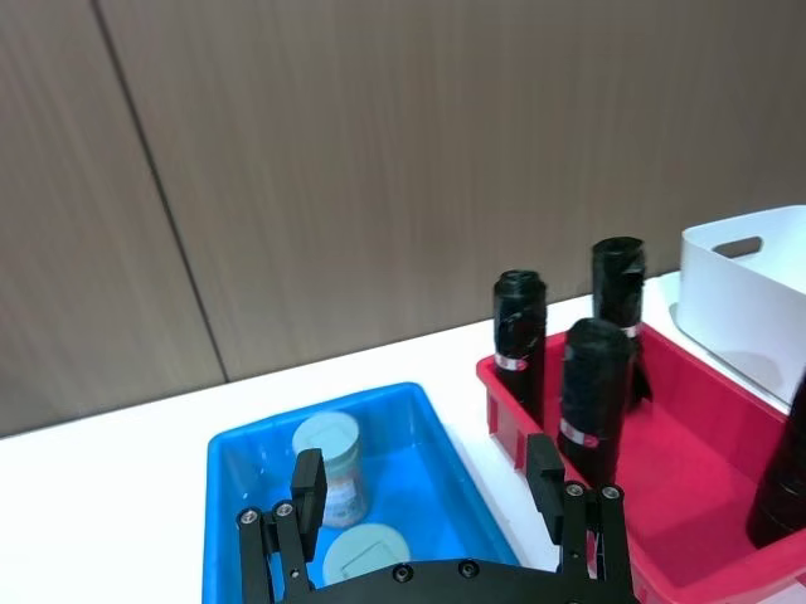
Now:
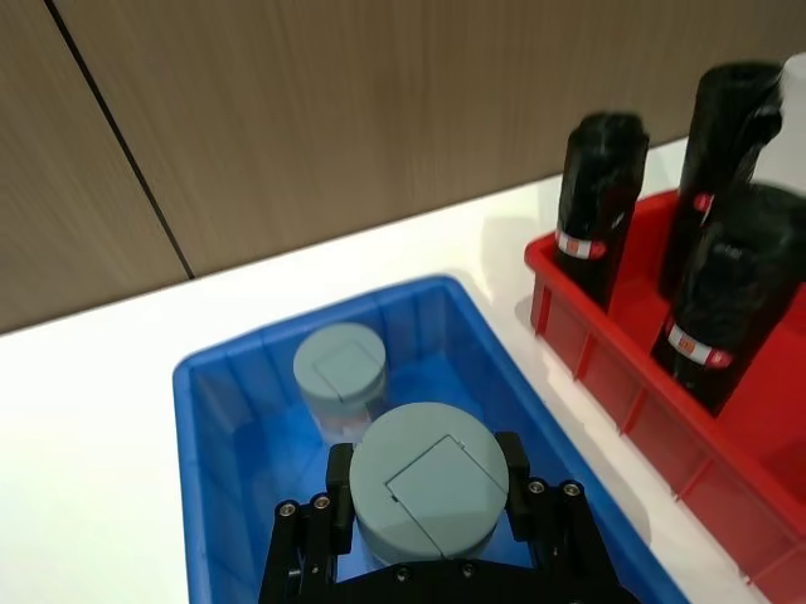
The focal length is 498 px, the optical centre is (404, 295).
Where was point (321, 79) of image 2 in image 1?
[335, 238]
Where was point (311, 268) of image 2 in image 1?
[320, 377]
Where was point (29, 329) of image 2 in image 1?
[98, 416]
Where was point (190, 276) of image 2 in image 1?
[226, 379]
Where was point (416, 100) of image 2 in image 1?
[406, 252]
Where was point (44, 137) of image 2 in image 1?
[140, 275]
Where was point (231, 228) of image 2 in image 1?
[260, 343]
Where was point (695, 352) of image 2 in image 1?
[575, 437]
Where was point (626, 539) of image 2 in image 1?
[508, 564]
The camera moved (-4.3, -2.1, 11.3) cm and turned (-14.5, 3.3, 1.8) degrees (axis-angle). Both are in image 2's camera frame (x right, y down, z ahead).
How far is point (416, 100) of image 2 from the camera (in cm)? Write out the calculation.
Match in image 1: (406, 252)
Lens distortion: small
Corrected for the turn = (406, 252) rotated by (14.5, -3.3, -1.8) degrees = (373, 120)
Shift in x = 373 − 416 = -43 px
Pixels from centre = 373 − 404 = -31 px
Depth = (focal length × move right − pixels from centre × move ahead) ÷ shift = (498 × (-4.3) − (-31) × 11.3) ÷ (-43) = (-2141.4 − (-350.3)) ÷ (-43) = -1791.1 ÷ (-43) = 41.7 cm
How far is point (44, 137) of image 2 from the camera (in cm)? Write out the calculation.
Match in image 1: (140, 275)
Lens distortion: small
Corrected for the turn = (140, 275) rotated by (14.5, -3.3, -1.8) degrees = (87, 151)
Shift in x = 87 − 44 = 43 px
Pixels from centre = 87 − 404 = -317 px
Depth = (focal length × move right − pixels from centre × move ahead) ÷ shift = (498 × (-4.3) − (-317) × 11.3) ÷ 43 = (-2141.4 − (-3582.1)) ÷ 43 = 1440.7 ÷ 43 = 33.5 cm
